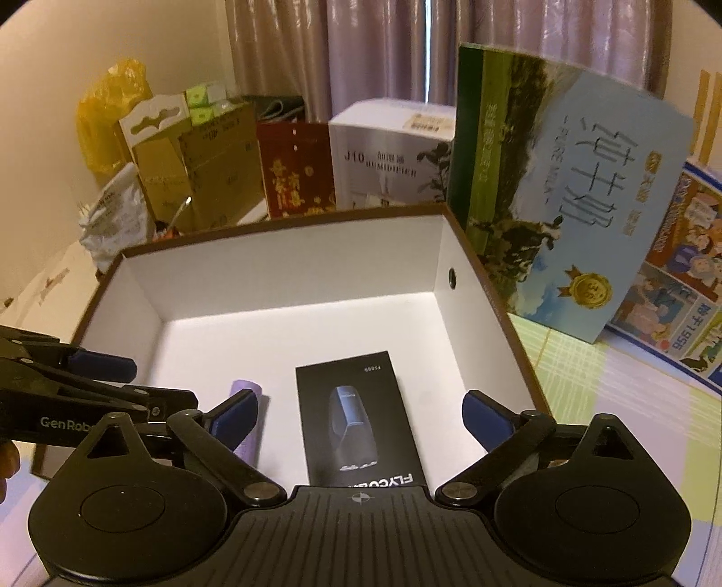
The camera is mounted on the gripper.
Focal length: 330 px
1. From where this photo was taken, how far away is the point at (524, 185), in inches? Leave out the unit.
9.9
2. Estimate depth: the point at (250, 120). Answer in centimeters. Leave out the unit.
102.1
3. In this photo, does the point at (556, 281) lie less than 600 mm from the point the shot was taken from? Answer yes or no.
Yes.
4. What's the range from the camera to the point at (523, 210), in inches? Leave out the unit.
10.6
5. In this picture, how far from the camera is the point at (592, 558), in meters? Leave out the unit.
0.033
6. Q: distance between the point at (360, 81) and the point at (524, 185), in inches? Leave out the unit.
47.1
